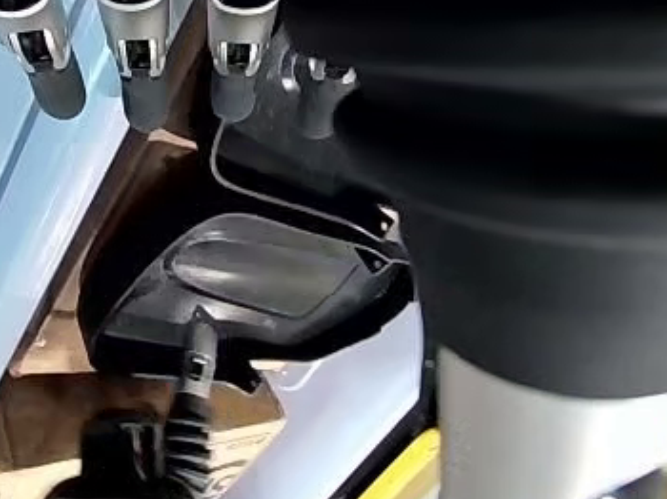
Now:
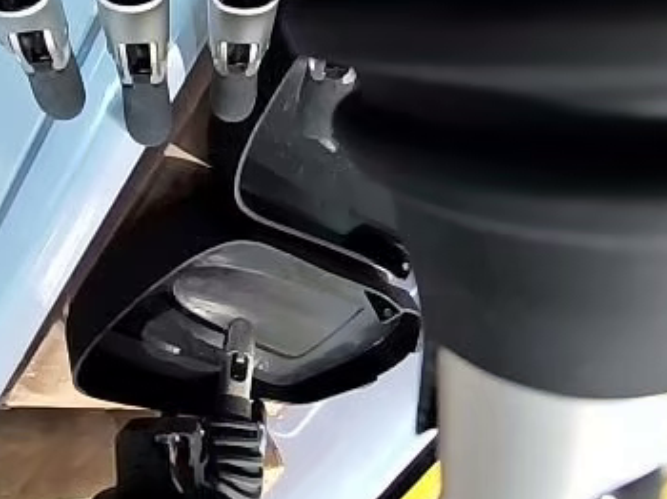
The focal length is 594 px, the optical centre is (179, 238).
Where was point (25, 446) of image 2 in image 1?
[38, 410]
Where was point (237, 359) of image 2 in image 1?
moved
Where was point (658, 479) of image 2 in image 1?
on the gripper
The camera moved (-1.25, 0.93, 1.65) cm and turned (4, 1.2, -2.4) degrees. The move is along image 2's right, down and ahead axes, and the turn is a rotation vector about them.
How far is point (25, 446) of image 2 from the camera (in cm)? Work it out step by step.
Match in image 1: (38, 410)
Lens distortion: small
Corrected for the turn = (38, 410) rotated by (-4, -1.2, 2.4) degrees = (13, 450)
Parallax in x = 13 - 25 = -12 px
Pixels from centre = 13 - 179 = -166 px
Depth = (focal length * move right - pixels from centre * move ahead) / parallax = (594 * (-1.25) - (-166) * 1.65) / (-12) = (-742.5 - (-273.9)) / (-12) = -468.6 / (-12) = 39.1 cm
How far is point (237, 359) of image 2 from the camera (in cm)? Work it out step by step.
Match in image 1: it moved, so can't triangulate
Depth: about 32.7 cm
